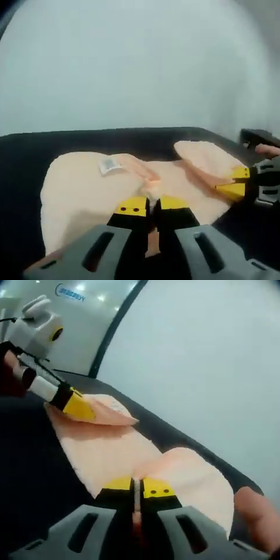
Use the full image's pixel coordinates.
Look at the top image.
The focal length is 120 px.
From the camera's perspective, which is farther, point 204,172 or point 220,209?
point 204,172

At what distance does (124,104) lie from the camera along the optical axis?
1.633 ft

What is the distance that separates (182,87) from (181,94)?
39 millimetres

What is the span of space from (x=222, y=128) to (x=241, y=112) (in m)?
0.275

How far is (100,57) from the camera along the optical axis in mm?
384

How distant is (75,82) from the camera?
0.391 meters

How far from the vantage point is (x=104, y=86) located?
1.444ft

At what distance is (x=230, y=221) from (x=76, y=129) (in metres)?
0.553

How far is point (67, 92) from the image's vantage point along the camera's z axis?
395 mm

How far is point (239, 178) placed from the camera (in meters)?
0.134

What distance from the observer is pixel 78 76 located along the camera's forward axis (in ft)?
1.266

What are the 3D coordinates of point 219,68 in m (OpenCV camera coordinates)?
(0.448, -0.420, 0.521)

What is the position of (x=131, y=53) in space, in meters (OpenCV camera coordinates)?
(-0.049, -0.349, 0.412)

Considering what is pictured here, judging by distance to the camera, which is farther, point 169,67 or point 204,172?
point 169,67

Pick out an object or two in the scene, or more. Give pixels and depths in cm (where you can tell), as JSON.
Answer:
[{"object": "peach towel", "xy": [83, 186], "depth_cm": 15.9}, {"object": "white label", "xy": [110, 165]}, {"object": "black table", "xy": [7, 175]}, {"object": "plain white wall", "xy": [141, 64], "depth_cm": 44.5}]

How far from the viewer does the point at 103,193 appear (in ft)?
0.493

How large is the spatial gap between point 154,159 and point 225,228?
22.3cm

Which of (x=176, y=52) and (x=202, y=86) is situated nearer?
(x=176, y=52)
